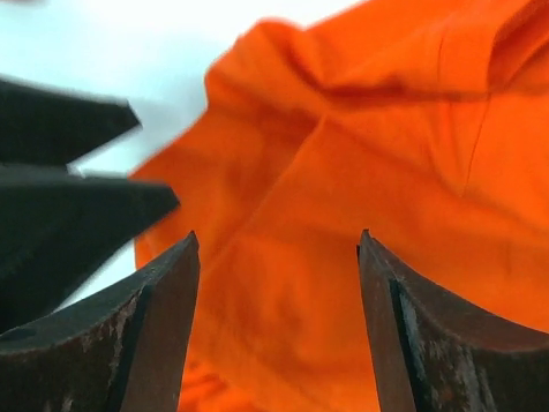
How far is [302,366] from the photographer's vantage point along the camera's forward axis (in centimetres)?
20.8

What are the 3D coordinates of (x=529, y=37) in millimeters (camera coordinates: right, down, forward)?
(104, -68, 176)

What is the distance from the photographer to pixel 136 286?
0.343 ft

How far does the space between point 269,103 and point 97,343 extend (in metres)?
0.152

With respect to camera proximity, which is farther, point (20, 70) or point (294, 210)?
point (20, 70)

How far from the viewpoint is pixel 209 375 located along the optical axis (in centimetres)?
23.0

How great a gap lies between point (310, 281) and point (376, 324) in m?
0.087

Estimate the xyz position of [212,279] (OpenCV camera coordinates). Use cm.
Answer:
(-2.8, 3.4, 21.3)

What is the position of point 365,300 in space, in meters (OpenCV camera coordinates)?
(0.028, 0.029, 0.138)

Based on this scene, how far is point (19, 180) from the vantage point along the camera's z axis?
0.136 m

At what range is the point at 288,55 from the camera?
8.10 inches

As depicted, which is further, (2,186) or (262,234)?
(262,234)

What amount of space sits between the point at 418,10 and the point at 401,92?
0.047 meters

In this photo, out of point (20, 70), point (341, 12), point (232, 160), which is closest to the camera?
point (341, 12)

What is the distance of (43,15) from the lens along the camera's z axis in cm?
31.2

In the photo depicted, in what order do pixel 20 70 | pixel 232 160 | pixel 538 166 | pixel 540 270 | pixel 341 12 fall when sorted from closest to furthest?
pixel 538 166 < pixel 540 270 < pixel 341 12 < pixel 232 160 < pixel 20 70

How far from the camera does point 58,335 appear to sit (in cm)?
7.7

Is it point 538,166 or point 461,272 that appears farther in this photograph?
point 461,272

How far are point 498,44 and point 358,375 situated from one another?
158 mm

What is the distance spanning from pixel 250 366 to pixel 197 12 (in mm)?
193

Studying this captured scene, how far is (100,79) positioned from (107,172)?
0.061 metres

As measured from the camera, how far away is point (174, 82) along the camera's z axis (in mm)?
271

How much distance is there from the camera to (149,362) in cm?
10.1
